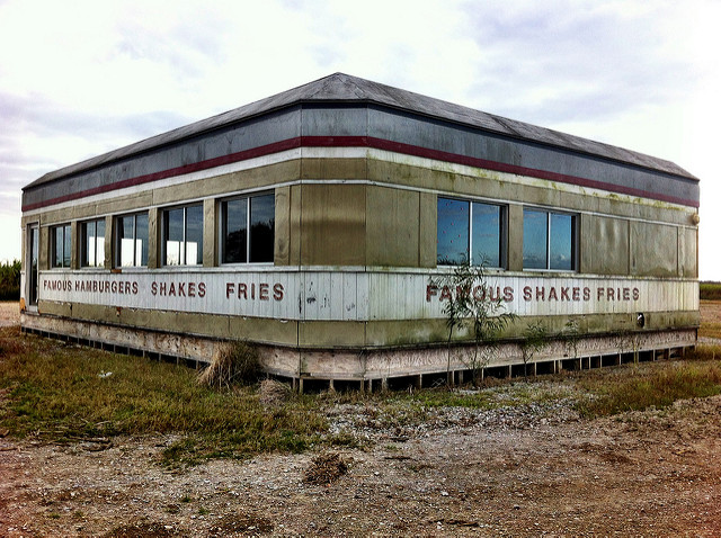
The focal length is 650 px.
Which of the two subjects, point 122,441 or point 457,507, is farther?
point 122,441

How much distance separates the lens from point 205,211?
39.9 ft

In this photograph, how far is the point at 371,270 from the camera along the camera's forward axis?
9.95 metres

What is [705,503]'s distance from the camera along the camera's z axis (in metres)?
5.33

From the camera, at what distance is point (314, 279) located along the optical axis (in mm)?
10000

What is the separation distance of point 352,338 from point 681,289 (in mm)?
10269

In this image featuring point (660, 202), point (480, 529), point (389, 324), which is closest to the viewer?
point (480, 529)

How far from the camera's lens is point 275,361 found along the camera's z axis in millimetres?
10414

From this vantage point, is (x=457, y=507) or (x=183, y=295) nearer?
(x=457, y=507)

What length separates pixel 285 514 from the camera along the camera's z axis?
4926mm

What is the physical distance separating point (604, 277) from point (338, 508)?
34.5 ft

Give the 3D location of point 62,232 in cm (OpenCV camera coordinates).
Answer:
(-832, -102, 1820)

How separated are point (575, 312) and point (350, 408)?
6442 millimetres

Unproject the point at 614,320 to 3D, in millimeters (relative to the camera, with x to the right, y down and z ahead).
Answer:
(5525, 1115, 14180)

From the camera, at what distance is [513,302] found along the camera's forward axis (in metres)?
12.1

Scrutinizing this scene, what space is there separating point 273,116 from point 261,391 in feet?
14.4

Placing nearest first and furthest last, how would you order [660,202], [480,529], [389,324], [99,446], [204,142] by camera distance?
[480,529]
[99,446]
[389,324]
[204,142]
[660,202]

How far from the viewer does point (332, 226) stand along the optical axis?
995cm

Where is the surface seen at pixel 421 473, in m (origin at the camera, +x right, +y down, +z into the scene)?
(0.57, 1.91, 6.09)

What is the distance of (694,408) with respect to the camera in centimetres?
927

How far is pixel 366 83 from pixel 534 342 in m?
5.68

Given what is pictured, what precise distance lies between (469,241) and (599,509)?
22.4 ft
